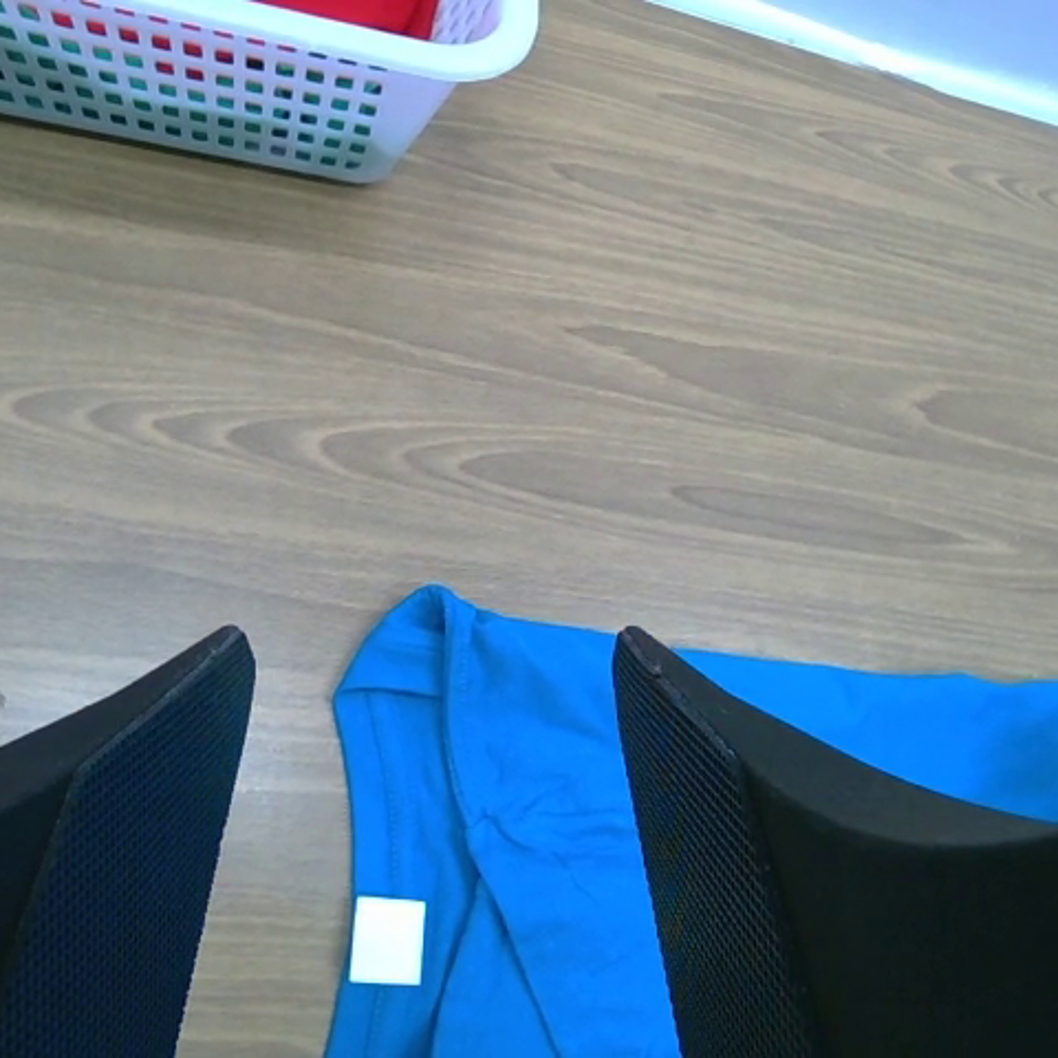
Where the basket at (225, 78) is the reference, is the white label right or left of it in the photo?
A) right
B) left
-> A)
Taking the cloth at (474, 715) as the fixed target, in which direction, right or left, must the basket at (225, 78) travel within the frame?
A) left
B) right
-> B)
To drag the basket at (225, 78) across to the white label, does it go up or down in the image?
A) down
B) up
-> A)
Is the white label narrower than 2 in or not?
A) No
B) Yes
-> B)
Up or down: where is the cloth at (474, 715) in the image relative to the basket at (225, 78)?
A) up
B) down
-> B)
